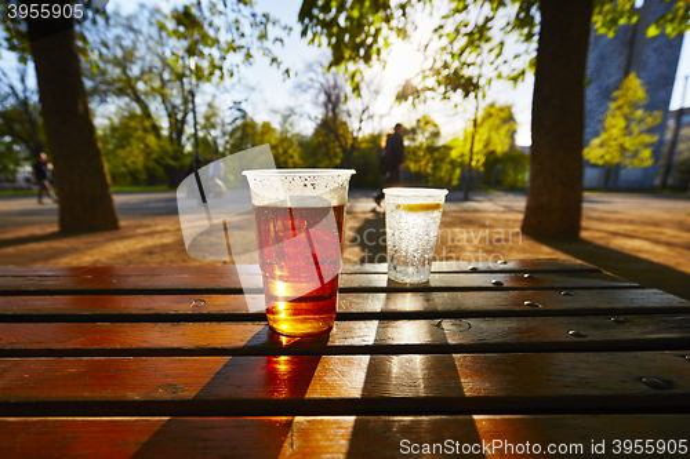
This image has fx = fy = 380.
the tree trunk at (69, 128) / the spot at (284, 308) distance: 3.5 metres
the spot at (58, 17) / the spot at (353, 18) distance: 2.6 metres
camera-nearest of the tree trunk at (69, 128) and the spot at (284, 308): the spot at (284, 308)
depth reading for the spot at (58, 17): 3.4 metres
the spot at (572, 161) distance to camera: 3.2 metres
the spot at (353, 18) distance from lens: 2.9 metres
